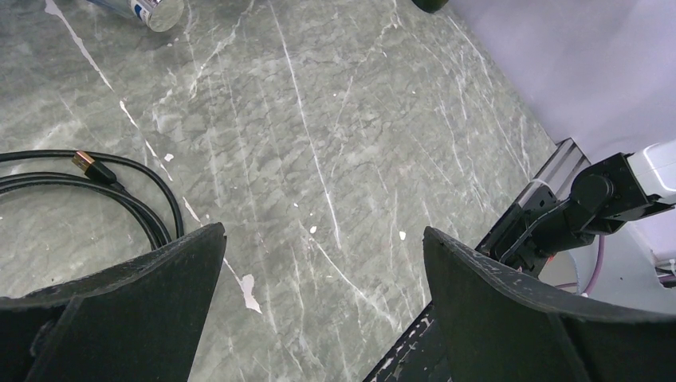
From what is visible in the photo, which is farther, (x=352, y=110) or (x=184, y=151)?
(x=352, y=110)

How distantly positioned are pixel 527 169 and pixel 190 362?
56.8 cm

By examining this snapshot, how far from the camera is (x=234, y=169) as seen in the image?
1.037ft

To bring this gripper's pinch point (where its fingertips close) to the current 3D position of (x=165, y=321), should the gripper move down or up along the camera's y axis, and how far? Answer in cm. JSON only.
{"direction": "down", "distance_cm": 2.0}

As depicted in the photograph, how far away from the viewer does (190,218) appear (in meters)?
0.282

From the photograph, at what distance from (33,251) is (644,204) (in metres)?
0.533

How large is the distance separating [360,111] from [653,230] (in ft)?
2.012

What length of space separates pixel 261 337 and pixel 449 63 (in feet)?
1.622

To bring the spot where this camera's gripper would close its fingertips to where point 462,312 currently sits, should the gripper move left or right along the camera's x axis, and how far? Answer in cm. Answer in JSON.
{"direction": "right", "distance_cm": 4.3}

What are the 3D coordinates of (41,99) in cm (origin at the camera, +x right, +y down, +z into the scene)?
(-22.8, -7.2, 26.3)

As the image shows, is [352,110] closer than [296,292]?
No

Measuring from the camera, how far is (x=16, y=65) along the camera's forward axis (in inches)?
10.37

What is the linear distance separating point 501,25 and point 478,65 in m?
0.122

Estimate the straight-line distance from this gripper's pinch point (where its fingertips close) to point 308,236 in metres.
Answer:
0.179

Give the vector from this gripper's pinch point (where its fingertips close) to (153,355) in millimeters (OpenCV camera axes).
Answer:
(-44, 26, -57)

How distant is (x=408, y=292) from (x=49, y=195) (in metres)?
0.317

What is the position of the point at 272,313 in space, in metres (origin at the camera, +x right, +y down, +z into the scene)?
(-0.054, 0.100, 0.284)

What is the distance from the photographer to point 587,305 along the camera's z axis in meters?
0.069

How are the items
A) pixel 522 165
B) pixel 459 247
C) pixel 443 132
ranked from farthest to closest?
pixel 522 165 > pixel 443 132 > pixel 459 247

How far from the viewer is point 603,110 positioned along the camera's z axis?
60.3 cm

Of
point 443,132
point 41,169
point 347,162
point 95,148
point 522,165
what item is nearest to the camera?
point 41,169

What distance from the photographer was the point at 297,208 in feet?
1.086

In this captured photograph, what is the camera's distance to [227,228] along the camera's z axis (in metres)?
0.294

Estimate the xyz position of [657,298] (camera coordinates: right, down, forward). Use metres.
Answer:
(0.550, 0.181, 0.586)

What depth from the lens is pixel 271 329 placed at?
280 millimetres

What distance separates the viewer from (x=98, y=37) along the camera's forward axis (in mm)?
302

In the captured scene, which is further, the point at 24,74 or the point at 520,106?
the point at 520,106
